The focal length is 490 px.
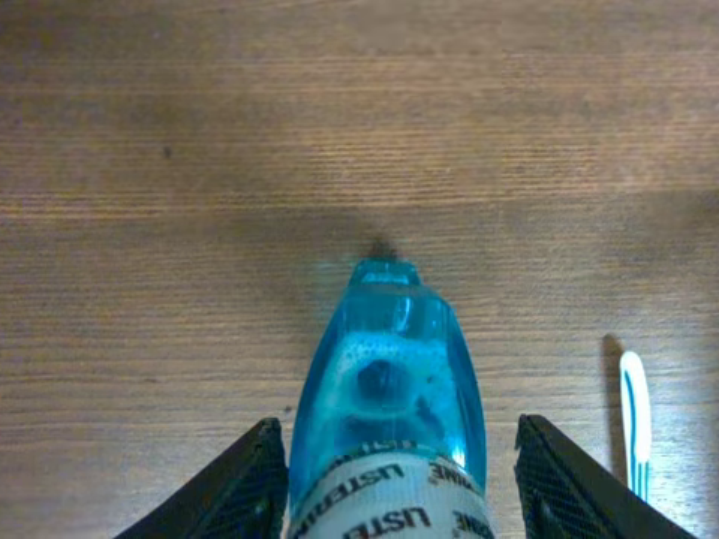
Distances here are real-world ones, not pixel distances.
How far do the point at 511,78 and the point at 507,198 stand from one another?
0.053 meters

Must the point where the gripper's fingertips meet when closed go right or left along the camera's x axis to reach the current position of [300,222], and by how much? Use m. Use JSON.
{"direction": "left", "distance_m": 0.035}

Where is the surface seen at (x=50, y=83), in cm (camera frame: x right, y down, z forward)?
(-13.8, -8.4, 23.1)

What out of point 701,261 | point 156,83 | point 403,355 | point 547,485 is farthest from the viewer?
point 156,83

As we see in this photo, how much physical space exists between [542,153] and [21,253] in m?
0.242

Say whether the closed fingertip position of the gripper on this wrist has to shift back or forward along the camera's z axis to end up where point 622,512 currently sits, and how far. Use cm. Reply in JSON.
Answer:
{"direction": "back", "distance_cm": 3.8}

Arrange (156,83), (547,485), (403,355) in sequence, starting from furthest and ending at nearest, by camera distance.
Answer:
(156,83) → (403,355) → (547,485)

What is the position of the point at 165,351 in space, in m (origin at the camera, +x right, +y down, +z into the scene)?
(-0.089, 0.038, 0.234)

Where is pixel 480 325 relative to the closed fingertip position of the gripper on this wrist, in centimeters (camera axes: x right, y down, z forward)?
(4.7, -0.8, 12.3)

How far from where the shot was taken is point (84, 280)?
23.6 centimetres

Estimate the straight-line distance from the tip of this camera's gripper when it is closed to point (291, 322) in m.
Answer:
0.138

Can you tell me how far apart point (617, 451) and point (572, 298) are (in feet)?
0.248

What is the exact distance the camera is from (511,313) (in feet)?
0.710

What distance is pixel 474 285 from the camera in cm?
21.7

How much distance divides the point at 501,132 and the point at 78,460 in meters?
0.249

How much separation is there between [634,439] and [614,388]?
0.079ft

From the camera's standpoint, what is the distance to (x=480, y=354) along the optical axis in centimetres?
21.9

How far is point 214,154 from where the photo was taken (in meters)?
0.226

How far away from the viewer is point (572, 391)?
0.707 ft

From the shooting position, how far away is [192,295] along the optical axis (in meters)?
0.231

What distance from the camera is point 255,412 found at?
0.761 feet

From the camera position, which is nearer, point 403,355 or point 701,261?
point 403,355

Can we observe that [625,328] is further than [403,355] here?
Yes

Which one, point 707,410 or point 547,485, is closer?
point 547,485

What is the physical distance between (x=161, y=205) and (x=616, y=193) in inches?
8.10

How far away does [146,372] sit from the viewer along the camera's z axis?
0.236 m

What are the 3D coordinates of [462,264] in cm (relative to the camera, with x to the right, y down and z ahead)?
(4.7, -0.2, 21.7)
